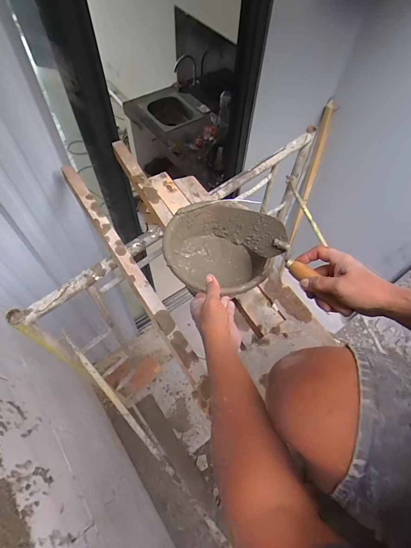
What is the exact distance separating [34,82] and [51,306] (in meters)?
0.61

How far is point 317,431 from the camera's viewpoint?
0.26m

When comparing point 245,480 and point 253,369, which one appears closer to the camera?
point 245,480

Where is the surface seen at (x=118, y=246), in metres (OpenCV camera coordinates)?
(-0.241, -0.076, 0.833)

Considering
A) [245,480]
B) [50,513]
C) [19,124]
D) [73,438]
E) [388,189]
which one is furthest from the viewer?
[388,189]

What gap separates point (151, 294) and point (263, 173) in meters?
0.70

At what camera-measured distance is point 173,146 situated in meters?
2.46

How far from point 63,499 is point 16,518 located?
0.26 meters

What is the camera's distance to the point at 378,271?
6.609 feet

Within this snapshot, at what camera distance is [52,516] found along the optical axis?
757mm

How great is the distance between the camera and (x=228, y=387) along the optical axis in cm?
39.2

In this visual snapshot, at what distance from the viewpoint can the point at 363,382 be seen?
271 mm

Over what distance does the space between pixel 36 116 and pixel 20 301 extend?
2.728 ft

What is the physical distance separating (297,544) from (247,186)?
1.09 meters

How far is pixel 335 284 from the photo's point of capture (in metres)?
0.46

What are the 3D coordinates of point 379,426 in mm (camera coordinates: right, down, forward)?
(150, 131, 260)

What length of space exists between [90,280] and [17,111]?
0.51 metres

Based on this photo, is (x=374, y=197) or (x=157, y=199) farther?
(x=374, y=197)

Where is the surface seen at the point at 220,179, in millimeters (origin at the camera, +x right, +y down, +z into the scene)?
(109, -708, 2252)

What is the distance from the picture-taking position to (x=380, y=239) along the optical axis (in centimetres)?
175.3

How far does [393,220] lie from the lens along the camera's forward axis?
1.61m

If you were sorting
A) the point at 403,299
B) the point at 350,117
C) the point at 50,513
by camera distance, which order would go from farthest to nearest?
the point at 350,117, the point at 50,513, the point at 403,299

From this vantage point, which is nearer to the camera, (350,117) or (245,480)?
(245,480)
